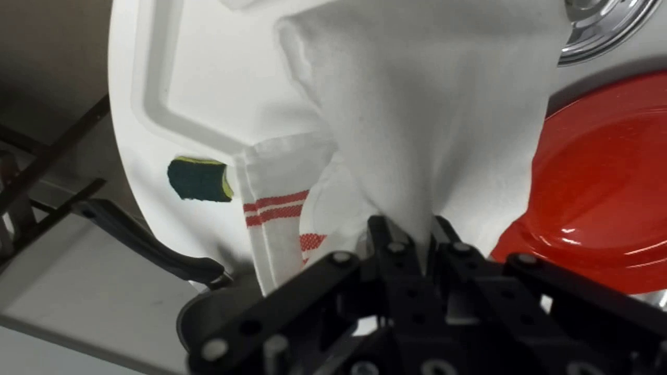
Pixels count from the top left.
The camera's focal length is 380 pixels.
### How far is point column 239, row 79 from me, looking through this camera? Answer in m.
around 0.34 m

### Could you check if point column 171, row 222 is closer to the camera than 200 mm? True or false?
false

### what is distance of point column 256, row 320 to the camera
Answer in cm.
around 9 cm

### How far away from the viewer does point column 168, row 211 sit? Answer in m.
around 0.49 m

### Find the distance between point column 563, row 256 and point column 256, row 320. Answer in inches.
around 16 in

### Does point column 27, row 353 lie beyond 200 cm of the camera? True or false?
false

